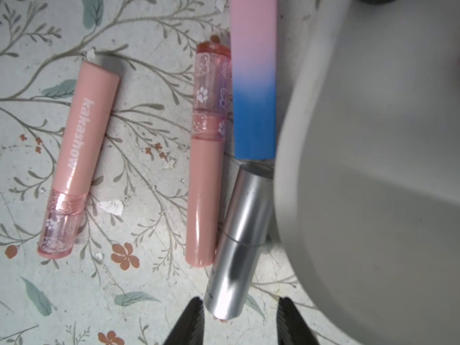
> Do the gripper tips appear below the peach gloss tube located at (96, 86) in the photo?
Yes.
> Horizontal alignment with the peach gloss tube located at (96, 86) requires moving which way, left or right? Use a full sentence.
To reach the peach gloss tube located at (96, 86), the hand has to go left.
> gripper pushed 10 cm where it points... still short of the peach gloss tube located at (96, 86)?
No.
